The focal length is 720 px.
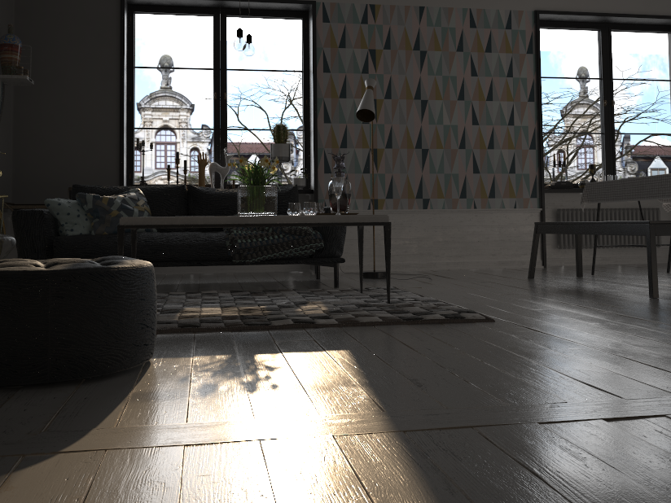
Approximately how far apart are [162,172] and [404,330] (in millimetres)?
35022

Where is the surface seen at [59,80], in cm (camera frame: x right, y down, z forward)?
(-252, -155, 641)

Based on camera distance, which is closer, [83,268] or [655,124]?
[83,268]

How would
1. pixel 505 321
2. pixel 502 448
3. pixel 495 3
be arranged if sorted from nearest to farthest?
pixel 502 448
pixel 505 321
pixel 495 3

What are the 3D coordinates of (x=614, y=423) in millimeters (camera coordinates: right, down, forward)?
(633, 388, 1688)

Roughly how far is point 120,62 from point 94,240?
2.29m

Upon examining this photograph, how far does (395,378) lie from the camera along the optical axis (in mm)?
2164

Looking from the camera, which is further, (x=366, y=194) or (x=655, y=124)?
(x=655, y=124)

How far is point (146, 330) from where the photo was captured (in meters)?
2.33

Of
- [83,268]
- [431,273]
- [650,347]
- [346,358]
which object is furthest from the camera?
[431,273]

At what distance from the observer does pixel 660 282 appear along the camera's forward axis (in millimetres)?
5385

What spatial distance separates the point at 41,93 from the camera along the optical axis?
21.0 feet

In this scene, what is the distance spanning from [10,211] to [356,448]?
574 cm

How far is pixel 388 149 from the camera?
6988 millimetres

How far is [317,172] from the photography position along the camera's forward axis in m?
6.85

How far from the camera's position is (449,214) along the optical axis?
7.12m

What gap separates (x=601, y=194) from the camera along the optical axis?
590cm

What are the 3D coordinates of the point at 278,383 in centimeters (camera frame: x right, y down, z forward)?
(-17, 38, 211)

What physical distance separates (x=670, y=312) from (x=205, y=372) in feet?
8.16

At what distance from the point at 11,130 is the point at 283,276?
2767 millimetres

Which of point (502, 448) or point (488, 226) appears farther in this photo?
point (488, 226)

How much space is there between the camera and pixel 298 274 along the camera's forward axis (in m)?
6.69

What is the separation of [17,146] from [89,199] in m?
1.77
